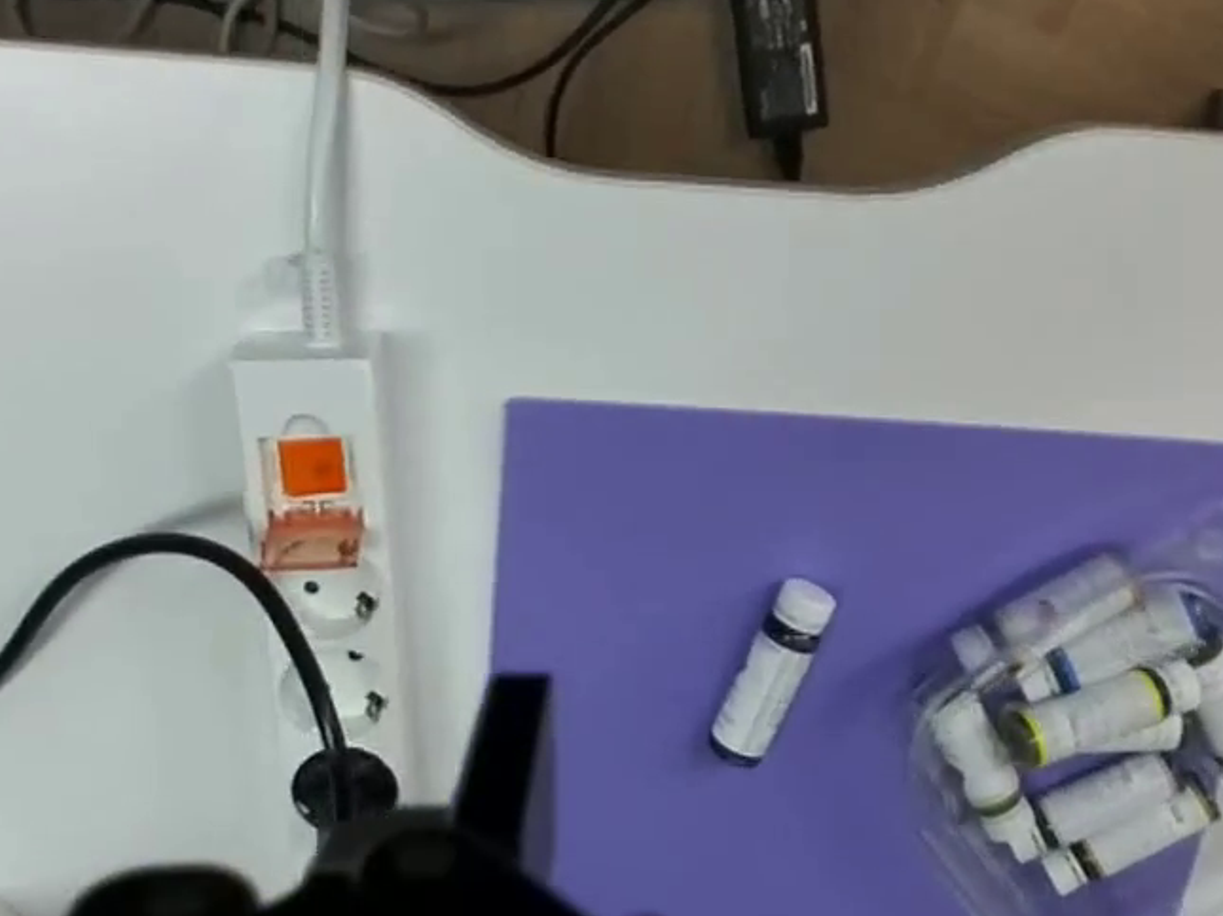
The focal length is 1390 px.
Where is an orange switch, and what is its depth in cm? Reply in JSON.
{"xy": [313, 467], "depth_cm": 48.1}
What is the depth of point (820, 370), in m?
0.528
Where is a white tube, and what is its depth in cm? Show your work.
Pixel: (778, 670)
Edges: (730, 760), (814, 583)
Apparent size = sqrt((814 - 730)^2 + (760 - 583)^2) = 196 px
Real size ≈ 8.3 cm
Depth = focal length * real size / apparent size = 1390 * 8.3 / 196 = 58.9 cm
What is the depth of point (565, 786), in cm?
59.3
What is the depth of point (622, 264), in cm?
50.1
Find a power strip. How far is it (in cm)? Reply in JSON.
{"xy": [349, 636], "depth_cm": 51.8}
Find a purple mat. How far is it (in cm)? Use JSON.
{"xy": [670, 528], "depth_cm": 54.7}
